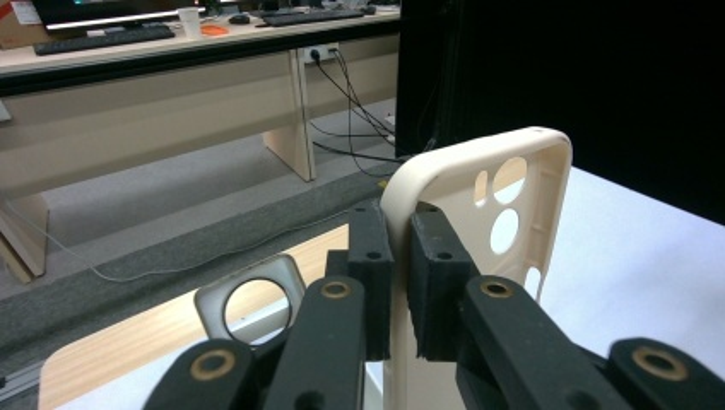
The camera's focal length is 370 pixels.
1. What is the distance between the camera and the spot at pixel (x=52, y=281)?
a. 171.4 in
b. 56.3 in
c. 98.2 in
b
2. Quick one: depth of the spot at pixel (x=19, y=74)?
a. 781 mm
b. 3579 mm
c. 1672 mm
a
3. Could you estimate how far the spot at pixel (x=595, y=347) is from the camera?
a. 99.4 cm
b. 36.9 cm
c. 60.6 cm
b
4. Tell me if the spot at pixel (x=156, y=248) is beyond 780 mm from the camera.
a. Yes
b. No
a
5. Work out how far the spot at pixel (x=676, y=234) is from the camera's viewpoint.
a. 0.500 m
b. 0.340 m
a
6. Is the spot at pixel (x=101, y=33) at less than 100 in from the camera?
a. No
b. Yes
b
